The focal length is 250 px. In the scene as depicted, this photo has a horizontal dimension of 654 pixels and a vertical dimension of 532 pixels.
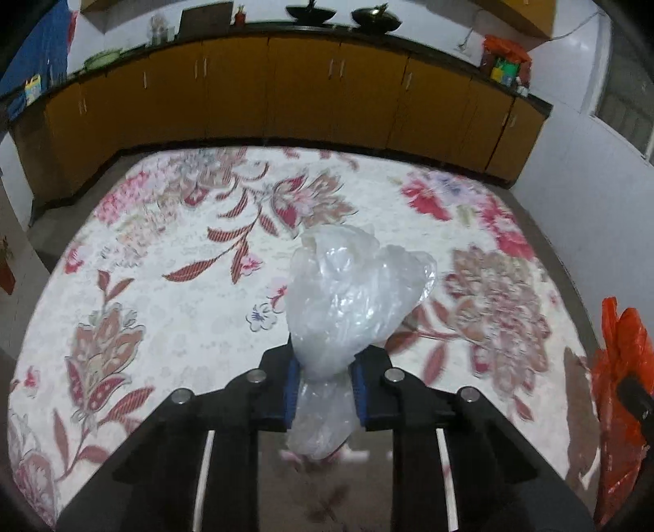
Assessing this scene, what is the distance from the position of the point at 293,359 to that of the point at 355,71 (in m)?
1.453

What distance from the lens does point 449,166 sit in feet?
4.968

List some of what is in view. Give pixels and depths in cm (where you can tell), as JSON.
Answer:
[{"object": "clear plastic bag", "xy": [352, 295]}, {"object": "floral bed cover", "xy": [172, 295], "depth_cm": 14.8}]

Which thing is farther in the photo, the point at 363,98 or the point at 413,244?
the point at 363,98

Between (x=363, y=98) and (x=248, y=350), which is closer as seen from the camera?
(x=248, y=350)

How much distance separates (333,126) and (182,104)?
93.6 centimetres

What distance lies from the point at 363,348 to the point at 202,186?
0.223 m

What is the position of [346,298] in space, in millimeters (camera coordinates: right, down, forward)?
(8, 12, 98)

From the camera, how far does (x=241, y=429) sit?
0.054 m

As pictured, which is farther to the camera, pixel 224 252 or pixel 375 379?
pixel 224 252

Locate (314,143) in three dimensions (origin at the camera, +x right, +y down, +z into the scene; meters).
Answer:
(-0.069, -0.755, 1.404)

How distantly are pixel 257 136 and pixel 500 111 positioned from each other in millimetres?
1582

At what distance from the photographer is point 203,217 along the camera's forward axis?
19.9 centimetres

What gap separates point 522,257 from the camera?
224 millimetres

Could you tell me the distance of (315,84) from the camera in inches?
43.25

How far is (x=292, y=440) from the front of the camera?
96 mm

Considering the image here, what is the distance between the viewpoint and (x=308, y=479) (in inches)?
3.60

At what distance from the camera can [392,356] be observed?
0.142 m
